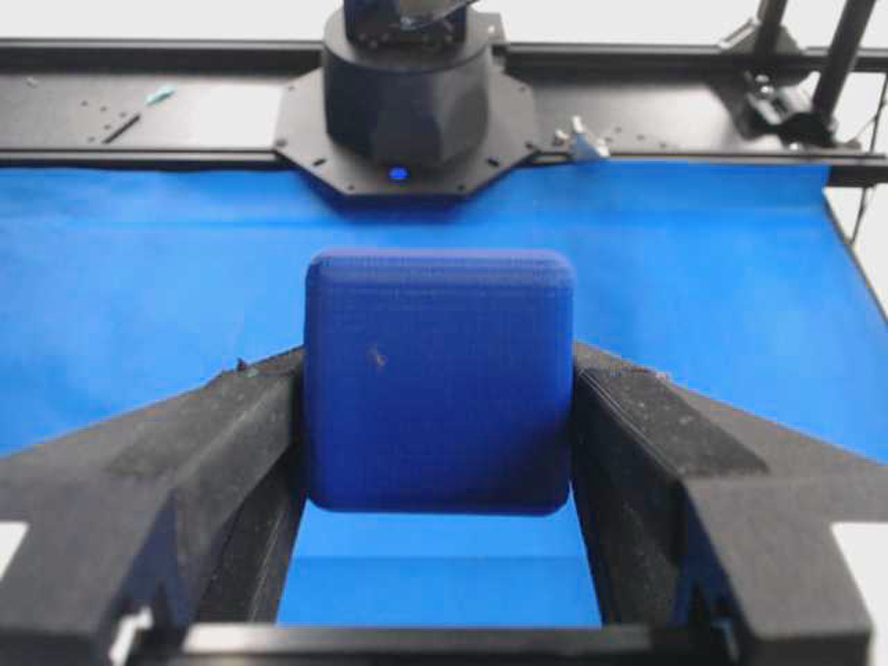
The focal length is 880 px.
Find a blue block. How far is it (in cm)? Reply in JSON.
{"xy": [440, 379], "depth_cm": 13.8}
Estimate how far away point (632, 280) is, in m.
0.581
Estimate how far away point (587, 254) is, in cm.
59.7
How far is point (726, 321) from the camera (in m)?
0.558
